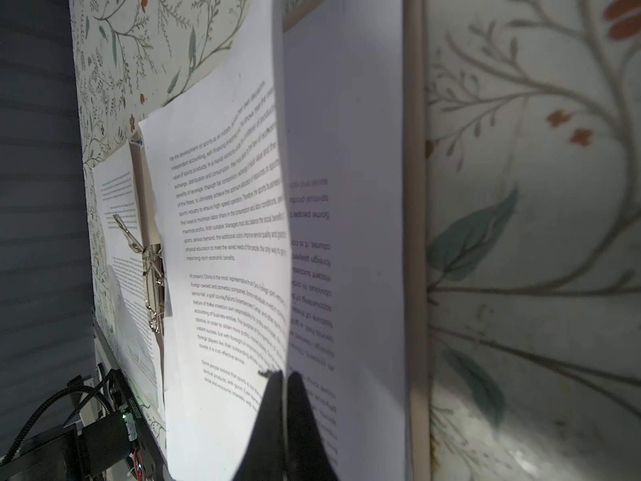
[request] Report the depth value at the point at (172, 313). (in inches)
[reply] Estimated at 8.9 inches.
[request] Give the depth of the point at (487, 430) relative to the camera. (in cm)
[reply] The depth is 9.6 centimetres.
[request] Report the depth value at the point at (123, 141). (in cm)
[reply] About 28.6 centimetres from the camera.
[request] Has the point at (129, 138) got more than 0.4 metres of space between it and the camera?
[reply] No.
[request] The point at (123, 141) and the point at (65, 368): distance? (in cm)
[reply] The distance is about 58.9 centimetres.
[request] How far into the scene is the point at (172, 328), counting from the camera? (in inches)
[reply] The camera is 9.0 inches from the point at (172, 328).
